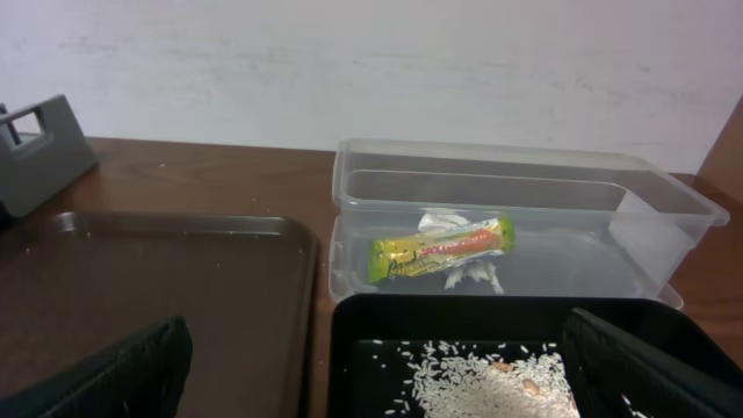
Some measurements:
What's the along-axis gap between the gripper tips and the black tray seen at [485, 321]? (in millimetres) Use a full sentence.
The forward offset of the black tray seen at [485, 321] from the gripper's fingertips along the tool axis is 159 millimetres.
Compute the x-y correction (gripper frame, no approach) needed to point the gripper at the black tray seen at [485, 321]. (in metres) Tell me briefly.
Shift 0.091 metres right and 0.131 metres down.
